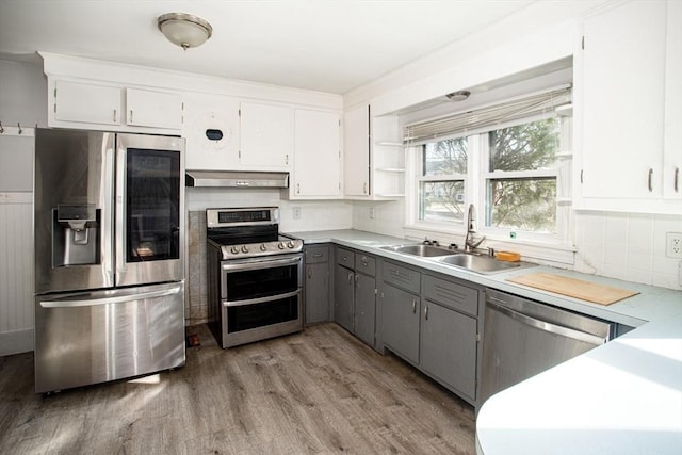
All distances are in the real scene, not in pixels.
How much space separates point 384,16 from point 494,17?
0.65 metres

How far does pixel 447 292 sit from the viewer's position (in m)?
2.41

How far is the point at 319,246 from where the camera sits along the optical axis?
3715 millimetres

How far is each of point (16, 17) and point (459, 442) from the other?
351cm

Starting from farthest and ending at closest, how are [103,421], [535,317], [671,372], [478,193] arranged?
[478,193]
[103,421]
[535,317]
[671,372]

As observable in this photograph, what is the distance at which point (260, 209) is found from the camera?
3900 mm

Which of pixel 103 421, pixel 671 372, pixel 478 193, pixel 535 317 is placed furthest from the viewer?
pixel 478 193

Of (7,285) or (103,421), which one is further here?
(7,285)

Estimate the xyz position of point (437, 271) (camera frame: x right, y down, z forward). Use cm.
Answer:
(61, 27, 244)

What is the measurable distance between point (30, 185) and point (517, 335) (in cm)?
376

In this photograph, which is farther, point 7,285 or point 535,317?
point 7,285

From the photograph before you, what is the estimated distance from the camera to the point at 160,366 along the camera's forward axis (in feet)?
9.12

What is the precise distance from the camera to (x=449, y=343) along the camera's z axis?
95.4 inches

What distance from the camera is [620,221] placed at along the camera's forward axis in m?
2.04

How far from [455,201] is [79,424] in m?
2.99

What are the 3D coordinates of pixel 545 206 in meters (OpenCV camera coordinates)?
(1.33, -0.14, 2.53)

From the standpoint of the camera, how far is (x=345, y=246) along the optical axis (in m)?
3.56

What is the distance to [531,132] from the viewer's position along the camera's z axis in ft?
8.50

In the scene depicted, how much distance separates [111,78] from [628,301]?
3668 mm

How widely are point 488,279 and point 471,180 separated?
1.15 m

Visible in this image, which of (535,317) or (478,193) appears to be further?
(478,193)

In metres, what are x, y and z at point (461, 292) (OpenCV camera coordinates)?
(0.72, 0.39, 2.30)

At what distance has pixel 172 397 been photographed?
251 cm
